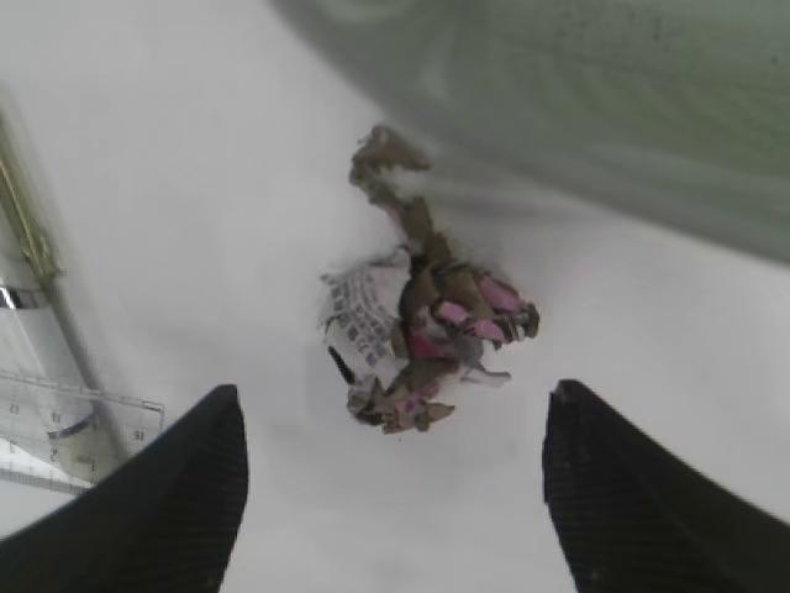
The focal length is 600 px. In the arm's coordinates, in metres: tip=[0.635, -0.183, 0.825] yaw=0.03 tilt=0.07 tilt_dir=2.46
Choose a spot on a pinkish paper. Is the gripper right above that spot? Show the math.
Pinkish paper: pixel (426, 326)
Spot straight below the gripper: (393, 376)
Offset right in the image ≈ 0.006 m
Offset up in the image ≈ 0.010 m
Image right, in the arm's axes = (cos(yaw), sin(yaw)) = (cos(0.03), sin(0.03)) = (1.000, 0.030)
Image up, in the arm's axes = (-sin(yaw), cos(yaw)) = (-0.030, 1.000)
Move = offset right × image right + offset up × image up = 0.006 × (1.000, 0.030) + 0.010 × (-0.030, 1.000) = (0.006, 0.010) m
New position = tip + move = (0.635, -0.183) + (0.006, 0.010) = (0.641, -0.173) m
Length of the move = √(0.006² + 0.010²) = 0.012 m
Lined up (within 0.02 m)? 0.012 < 0.02, so yes
